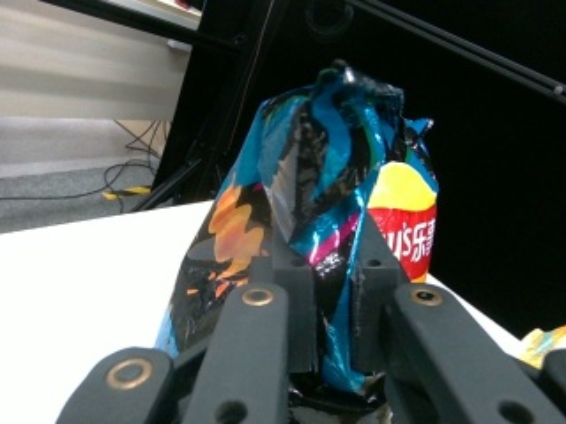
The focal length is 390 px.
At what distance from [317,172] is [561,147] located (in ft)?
3.835

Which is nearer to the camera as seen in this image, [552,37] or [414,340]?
[414,340]

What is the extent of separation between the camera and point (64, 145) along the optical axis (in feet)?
5.642

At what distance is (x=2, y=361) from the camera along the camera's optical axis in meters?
0.205

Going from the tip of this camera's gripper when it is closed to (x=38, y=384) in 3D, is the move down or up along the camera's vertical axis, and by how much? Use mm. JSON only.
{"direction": "down", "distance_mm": 84}

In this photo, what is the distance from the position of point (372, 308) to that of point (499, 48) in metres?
1.216

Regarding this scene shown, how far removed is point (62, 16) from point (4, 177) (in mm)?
608

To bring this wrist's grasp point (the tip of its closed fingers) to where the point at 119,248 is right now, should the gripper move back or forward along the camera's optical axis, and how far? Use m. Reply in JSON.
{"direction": "forward", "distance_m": 0.210}

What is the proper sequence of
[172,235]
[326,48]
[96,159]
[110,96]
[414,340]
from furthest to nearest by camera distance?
[96,159]
[110,96]
[326,48]
[172,235]
[414,340]

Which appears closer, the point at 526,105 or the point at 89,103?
the point at 526,105

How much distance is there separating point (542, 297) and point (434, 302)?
1248 mm

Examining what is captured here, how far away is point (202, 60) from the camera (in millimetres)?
1221

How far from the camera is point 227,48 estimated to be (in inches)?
48.56

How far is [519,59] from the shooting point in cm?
102.3

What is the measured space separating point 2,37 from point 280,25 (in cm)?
84.7

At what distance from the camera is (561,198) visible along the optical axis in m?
1.013

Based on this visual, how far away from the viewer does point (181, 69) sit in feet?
5.701

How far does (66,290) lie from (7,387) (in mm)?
74

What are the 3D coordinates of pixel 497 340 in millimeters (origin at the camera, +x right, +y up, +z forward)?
(267, -159, 473)

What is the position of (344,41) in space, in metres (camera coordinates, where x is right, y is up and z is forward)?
(0.209, 0.585, 1.311)

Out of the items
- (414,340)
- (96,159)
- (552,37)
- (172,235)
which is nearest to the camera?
(414,340)

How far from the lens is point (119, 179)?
5.543 feet

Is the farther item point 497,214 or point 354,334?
point 497,214

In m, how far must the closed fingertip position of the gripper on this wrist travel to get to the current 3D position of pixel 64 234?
0.284

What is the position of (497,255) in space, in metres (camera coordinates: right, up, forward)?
(0.629, -0.127, 1.118)

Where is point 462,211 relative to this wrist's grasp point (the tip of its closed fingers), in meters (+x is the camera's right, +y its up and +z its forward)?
(0.531, 0.010, 1.040)

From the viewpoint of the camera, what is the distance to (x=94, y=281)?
27.6cm
